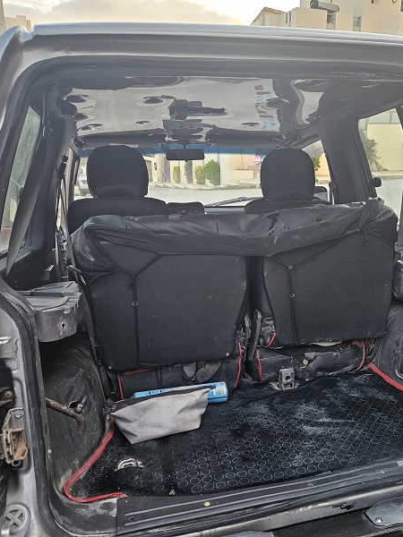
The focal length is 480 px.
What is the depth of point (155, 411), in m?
1.453
